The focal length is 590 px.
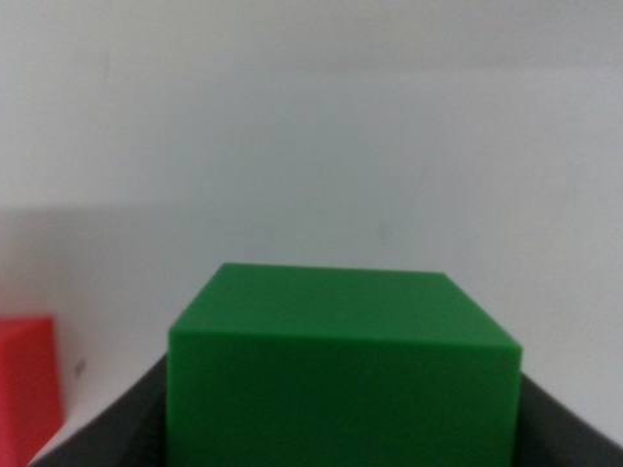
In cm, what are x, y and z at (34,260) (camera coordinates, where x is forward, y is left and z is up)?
(24.1, 11.6, -1.1)

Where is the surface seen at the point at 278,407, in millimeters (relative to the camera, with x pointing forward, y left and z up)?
(89, 5, -26)

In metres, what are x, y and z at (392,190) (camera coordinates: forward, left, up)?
(0.248, -0.034, 0.018)

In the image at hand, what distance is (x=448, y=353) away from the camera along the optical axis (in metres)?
0.091

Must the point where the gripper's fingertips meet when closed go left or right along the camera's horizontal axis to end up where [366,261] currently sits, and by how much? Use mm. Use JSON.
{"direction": "right", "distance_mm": 21}

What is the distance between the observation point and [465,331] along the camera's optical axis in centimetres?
9.9

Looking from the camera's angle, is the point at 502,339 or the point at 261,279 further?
the point at 261,279

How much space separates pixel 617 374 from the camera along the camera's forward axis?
0.256 meters

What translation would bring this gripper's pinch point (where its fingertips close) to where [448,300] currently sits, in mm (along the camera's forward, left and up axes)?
(5, -26, 19)

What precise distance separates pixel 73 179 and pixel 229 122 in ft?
0.226

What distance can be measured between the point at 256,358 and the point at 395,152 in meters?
0.173

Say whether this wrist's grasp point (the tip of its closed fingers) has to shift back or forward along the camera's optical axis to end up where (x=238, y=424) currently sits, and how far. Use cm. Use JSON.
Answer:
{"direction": "back", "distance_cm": 3.0}

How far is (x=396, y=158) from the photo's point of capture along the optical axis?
9.74 inches

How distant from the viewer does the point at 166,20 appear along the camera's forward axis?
0.787 ft

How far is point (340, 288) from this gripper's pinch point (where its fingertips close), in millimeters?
28

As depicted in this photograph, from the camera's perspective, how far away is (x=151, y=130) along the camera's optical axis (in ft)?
0.791

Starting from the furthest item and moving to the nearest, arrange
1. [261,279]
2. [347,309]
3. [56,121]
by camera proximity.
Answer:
[56,121], [261,279], [347,309]

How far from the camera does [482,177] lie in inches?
9.83

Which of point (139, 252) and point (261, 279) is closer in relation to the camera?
point (261, 279)

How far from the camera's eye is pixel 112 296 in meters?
0.243

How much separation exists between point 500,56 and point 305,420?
20.5cm

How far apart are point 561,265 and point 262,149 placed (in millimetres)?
135

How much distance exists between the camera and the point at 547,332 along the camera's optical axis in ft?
0.834

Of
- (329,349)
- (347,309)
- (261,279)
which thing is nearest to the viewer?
(329,349)

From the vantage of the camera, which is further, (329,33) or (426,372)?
(329,33)

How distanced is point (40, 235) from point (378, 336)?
19.4 centimetres

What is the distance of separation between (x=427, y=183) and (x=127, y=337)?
0.142 m
